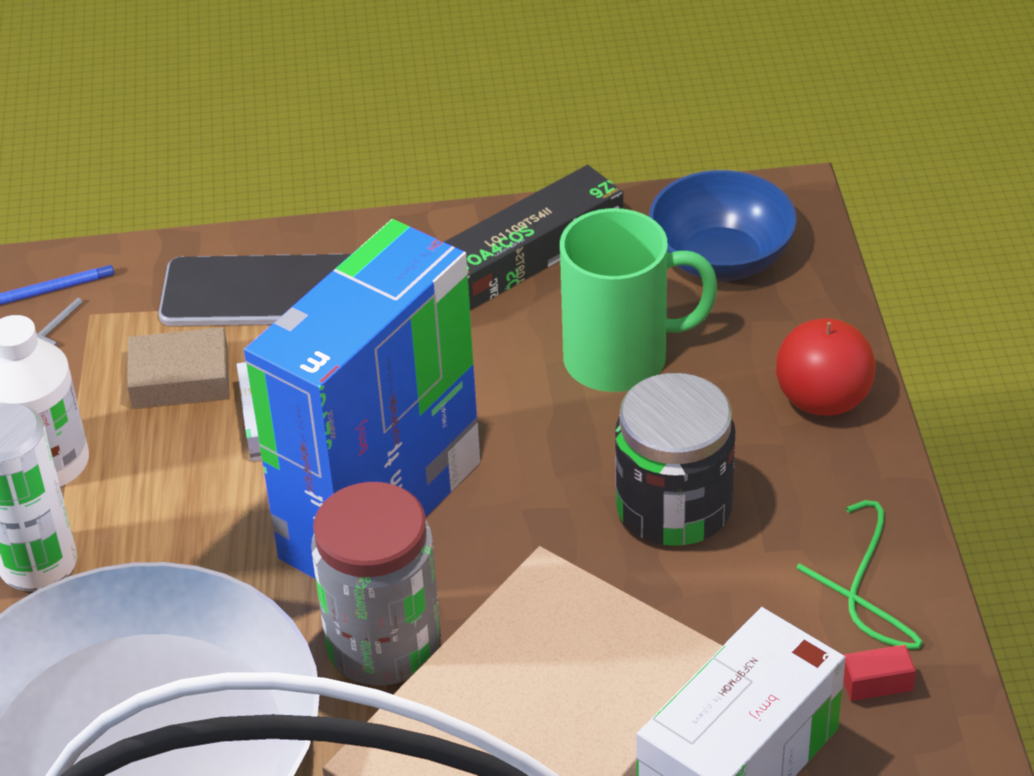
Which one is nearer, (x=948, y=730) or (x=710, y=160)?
(x=948, y=730)

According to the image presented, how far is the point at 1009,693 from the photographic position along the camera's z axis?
7.961 feet

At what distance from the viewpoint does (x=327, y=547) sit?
141.0 centimetres

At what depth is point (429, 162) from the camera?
3.09 meters

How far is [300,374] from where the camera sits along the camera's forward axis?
55.48 inches

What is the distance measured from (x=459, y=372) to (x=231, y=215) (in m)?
1.54

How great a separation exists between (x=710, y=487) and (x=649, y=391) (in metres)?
0.08

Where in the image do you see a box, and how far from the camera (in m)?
(177,367), 1.670 m

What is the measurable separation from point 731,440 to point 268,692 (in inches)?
13.58

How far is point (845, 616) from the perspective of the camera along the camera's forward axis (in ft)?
4.96

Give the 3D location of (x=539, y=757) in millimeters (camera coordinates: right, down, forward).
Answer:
(14, 226, 1410)

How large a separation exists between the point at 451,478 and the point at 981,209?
1.56 metres

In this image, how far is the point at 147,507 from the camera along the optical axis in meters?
1.60

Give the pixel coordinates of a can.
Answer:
(31, 504)

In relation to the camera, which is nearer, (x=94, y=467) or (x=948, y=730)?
(x=948, y=730)

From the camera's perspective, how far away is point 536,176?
3.06 metres

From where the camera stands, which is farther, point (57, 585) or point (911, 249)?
point (911, 249)

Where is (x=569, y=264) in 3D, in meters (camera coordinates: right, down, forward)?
(0.037, -0.086, 1.606)

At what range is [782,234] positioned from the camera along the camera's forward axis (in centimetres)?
175.4
